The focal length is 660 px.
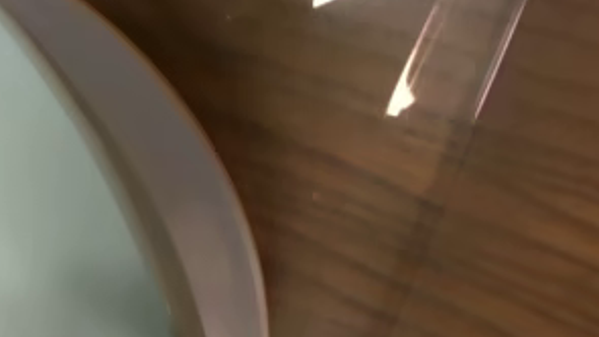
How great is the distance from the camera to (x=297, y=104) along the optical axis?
0.543 feet

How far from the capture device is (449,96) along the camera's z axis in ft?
0.55

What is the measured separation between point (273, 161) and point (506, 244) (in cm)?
6.4

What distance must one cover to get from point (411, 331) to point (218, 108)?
0.08m

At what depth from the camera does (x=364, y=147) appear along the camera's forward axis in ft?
0.56

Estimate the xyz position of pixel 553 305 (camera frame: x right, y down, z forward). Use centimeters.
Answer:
(6.6, 3.7, 18.1)

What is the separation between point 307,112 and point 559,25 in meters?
0.06

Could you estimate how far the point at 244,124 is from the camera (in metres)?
0.17

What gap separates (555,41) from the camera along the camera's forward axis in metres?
0.17

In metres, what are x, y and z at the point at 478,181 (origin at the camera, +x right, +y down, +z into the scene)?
(0.044, 0.004, 0.173)

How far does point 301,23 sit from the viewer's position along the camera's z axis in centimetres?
16.2

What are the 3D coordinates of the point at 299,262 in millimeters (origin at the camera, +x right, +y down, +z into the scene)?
(-1, 25, 175)

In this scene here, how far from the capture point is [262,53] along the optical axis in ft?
0.53

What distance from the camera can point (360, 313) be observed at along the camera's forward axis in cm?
17.9

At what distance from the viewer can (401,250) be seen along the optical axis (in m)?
0.18

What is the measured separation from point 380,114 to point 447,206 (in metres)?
0.03
